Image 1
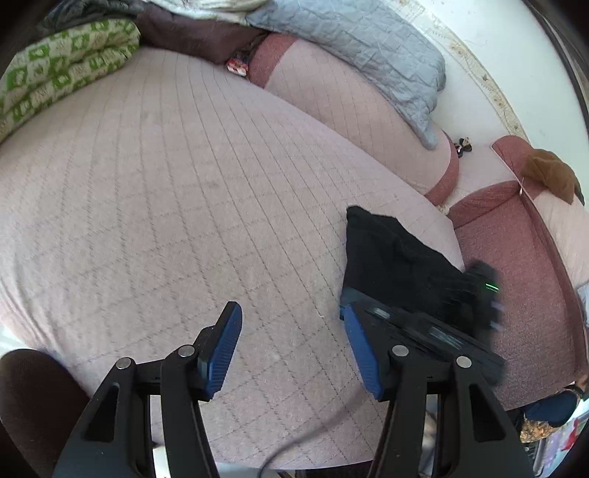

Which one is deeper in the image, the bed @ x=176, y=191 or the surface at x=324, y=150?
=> the surface at x=324, y=150
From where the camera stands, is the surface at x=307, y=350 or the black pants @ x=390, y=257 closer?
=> the surface at x=307, y=350
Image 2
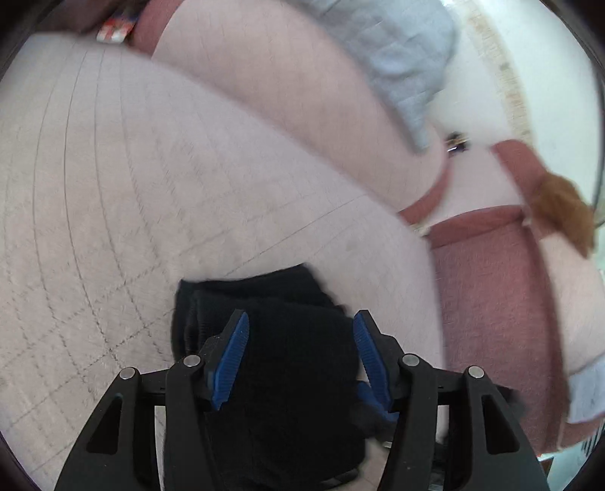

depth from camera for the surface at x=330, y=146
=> 41.8 centimetres
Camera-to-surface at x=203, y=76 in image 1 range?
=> 39.0 centimetres
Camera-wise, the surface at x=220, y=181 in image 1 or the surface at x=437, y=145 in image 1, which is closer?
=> the surface at x=220, y=181 in image 1
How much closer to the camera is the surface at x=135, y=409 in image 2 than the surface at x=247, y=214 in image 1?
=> 21.7 centimetres
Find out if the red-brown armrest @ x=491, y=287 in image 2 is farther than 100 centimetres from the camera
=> no
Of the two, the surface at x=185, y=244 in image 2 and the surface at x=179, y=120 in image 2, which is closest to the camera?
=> the surface at x=185, y=244 in image 2
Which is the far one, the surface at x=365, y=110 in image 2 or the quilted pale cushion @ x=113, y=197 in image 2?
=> the surface at x=365, y=110 in image 2
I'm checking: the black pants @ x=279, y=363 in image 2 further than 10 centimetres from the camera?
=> yes
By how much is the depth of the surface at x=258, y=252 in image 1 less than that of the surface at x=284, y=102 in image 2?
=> 9.9 centimetres
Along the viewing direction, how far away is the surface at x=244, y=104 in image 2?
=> 31.4 centimetres
